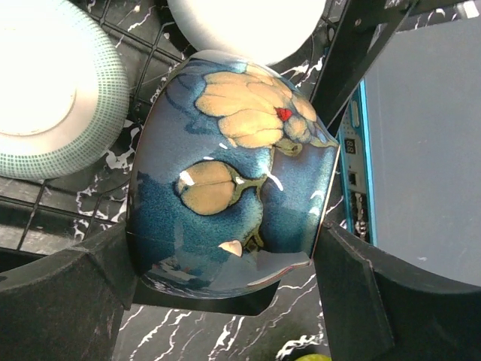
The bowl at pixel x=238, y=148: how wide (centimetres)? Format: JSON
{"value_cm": 7.3}

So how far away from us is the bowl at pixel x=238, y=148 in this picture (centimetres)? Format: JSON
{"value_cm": 11.1}

